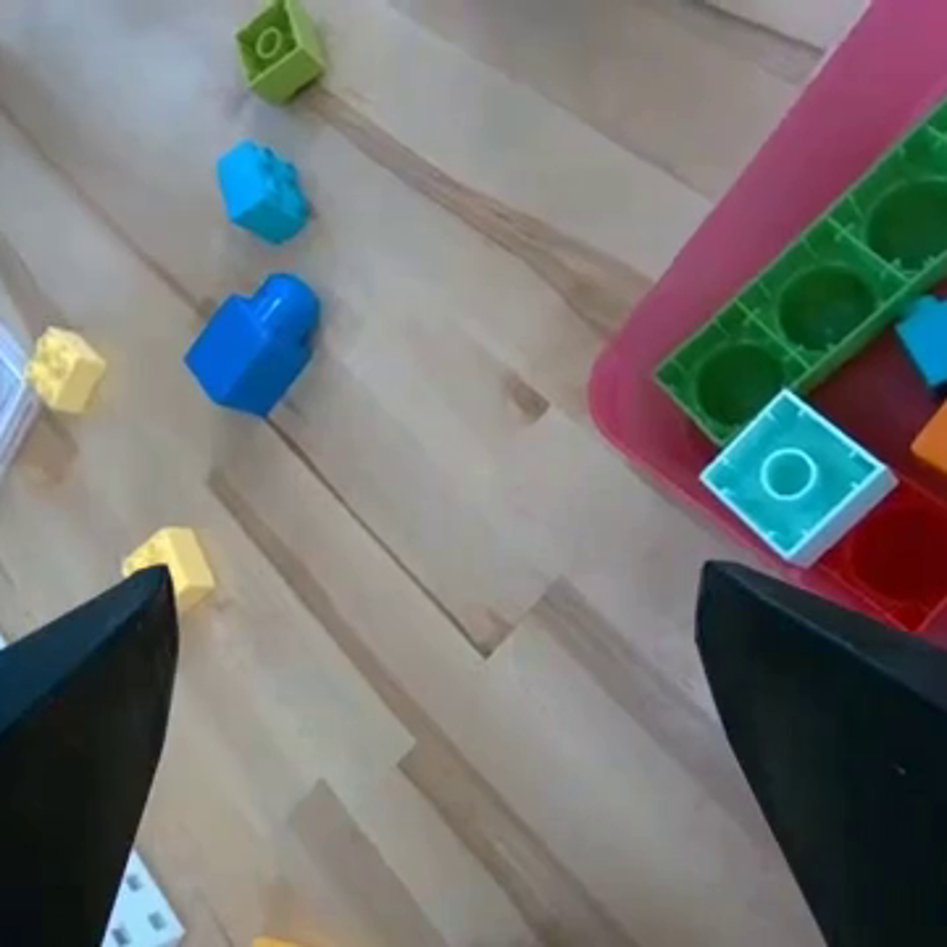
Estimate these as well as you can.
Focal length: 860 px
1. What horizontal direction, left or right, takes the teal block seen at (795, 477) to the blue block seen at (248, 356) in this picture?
Left.
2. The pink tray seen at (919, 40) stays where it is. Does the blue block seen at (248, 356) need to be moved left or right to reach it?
Right.
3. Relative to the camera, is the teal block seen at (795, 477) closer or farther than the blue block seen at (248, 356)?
Closer.
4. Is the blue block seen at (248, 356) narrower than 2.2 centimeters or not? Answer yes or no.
No.
